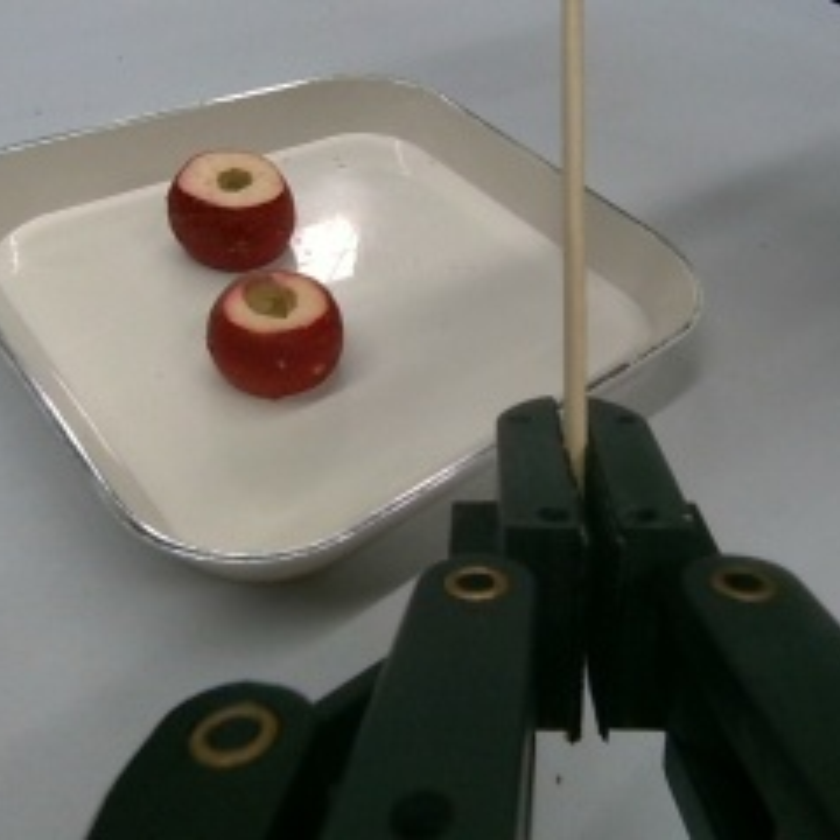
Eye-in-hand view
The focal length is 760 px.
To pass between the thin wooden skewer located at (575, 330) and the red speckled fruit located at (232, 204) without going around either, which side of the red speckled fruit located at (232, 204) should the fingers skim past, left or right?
right
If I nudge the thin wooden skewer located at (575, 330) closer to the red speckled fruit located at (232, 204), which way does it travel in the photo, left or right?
left
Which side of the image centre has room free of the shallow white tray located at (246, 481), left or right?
right
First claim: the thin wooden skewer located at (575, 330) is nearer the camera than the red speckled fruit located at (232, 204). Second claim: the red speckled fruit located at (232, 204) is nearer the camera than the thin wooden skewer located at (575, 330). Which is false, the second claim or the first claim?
the second claim
